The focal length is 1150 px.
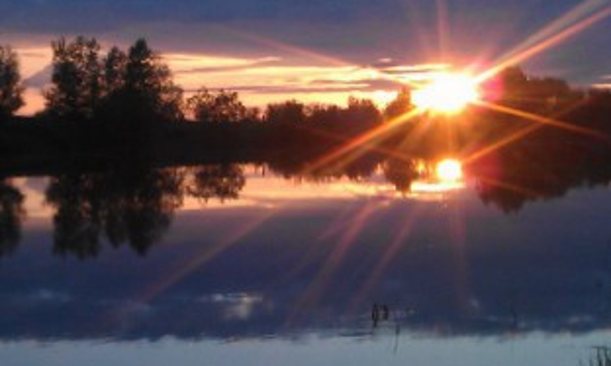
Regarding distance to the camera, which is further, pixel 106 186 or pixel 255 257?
pixel 106 186

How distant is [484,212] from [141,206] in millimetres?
8993

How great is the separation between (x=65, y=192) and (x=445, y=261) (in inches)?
805

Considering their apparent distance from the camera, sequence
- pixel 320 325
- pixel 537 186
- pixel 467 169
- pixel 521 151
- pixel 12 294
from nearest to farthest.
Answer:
1. pixel 320 325
2. pixel 12 294
3. pixel 537 186
4. pixel 467 169
5. pixel 521 151

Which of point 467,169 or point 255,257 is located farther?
point 467,169

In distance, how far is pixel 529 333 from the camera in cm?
1271

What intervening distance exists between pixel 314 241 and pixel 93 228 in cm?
565

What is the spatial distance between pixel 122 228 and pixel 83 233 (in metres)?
1.16

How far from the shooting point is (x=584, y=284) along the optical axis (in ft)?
52.7

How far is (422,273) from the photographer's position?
57.0 ft

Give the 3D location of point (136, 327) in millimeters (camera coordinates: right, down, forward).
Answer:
(-1932, 1658, 13047)

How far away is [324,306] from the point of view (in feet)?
47.4

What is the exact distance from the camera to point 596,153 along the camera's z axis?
57.8 metres

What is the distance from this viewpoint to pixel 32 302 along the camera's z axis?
1501cm

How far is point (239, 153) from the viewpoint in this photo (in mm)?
79915

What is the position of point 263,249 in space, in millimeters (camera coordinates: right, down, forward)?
(-759, 1196, 20731)

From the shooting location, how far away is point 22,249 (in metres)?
21.1

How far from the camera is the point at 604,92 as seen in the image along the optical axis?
79820 millimetres

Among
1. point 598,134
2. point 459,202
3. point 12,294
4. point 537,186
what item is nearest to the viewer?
point 12,294

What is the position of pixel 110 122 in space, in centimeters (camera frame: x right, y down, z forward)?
(-1169, -366, 6855)

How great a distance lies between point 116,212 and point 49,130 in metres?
42.5

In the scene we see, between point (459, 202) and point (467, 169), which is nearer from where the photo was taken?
point (459, 202)

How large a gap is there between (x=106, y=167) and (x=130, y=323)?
43300 mm
